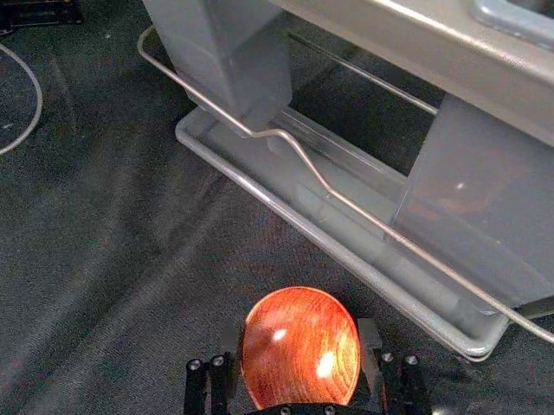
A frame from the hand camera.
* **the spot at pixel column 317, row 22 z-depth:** 8.7 centimetres.
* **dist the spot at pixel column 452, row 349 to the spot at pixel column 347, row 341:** 6.9 centimetres.
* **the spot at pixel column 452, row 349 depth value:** 18.0 centimetres.
